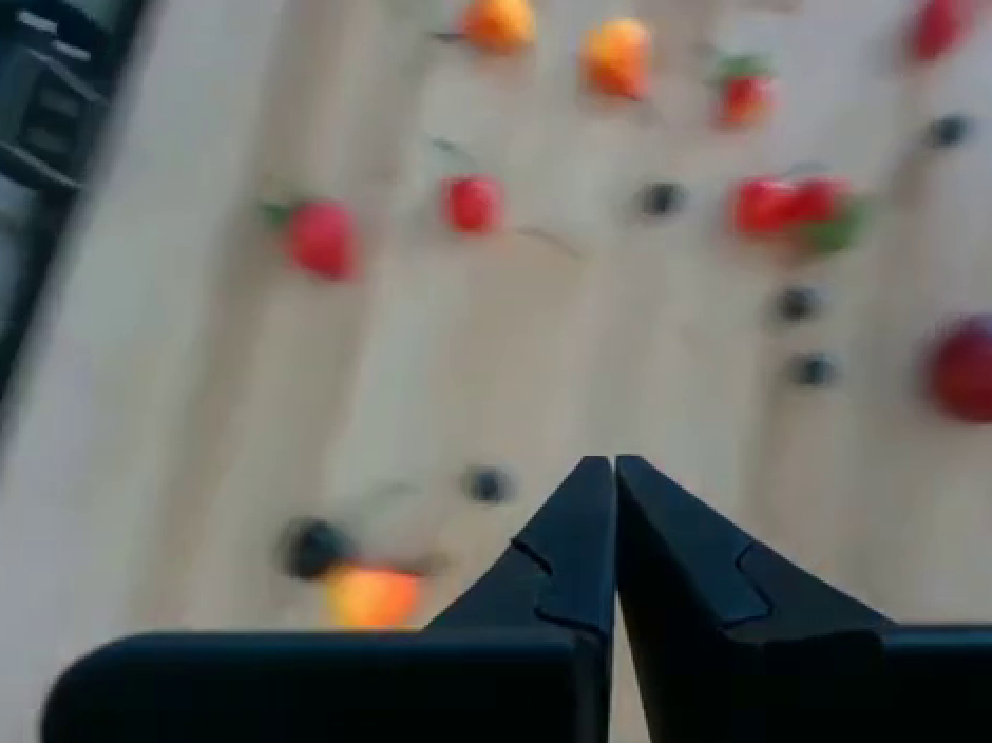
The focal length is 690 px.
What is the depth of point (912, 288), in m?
0.32
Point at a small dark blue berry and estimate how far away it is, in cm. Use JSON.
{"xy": [950, 129], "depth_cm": 33.4}
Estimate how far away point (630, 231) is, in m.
0.32
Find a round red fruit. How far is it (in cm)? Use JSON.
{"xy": [471, 191], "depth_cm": 30.4}
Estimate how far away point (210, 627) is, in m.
0.28
